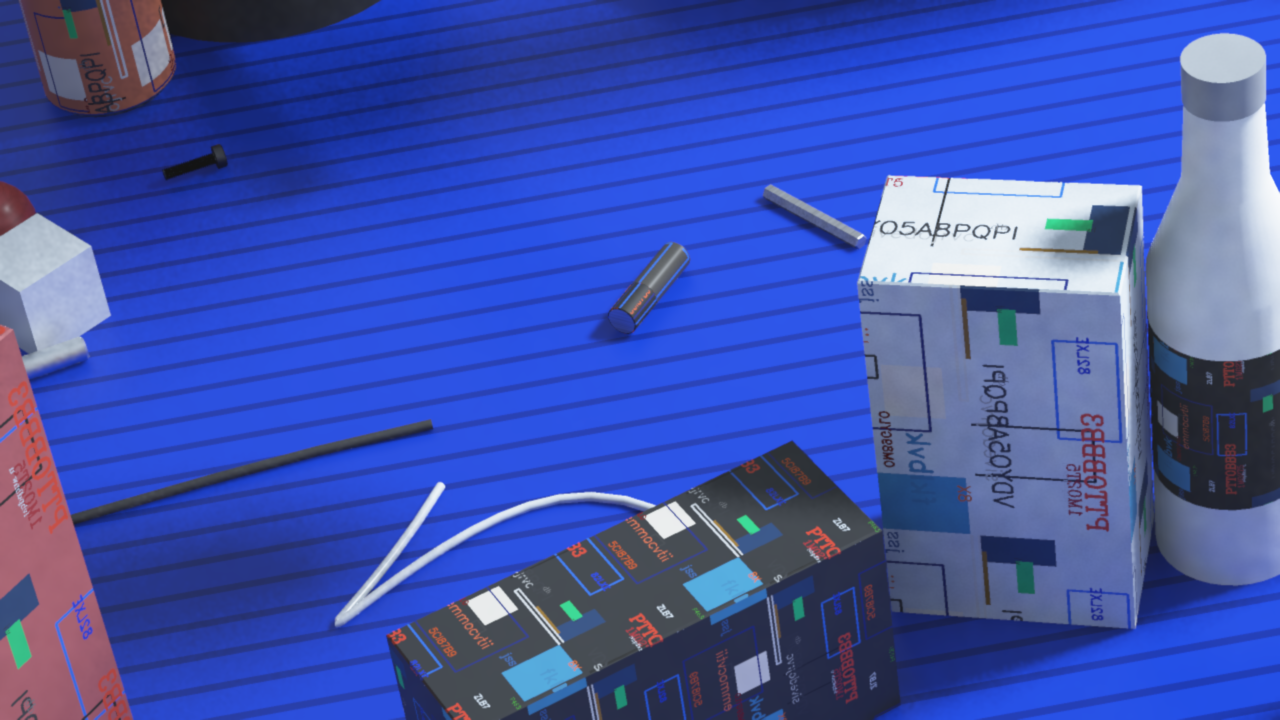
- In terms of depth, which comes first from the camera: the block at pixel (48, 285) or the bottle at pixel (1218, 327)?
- the bottle
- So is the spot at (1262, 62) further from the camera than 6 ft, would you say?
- no
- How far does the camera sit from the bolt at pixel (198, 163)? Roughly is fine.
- 5 ft
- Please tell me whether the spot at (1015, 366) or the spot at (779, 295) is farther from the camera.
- the spot at (779, 295)
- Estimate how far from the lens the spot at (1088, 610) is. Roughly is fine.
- 4 ft
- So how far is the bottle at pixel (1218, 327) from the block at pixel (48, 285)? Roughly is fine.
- 2 ft
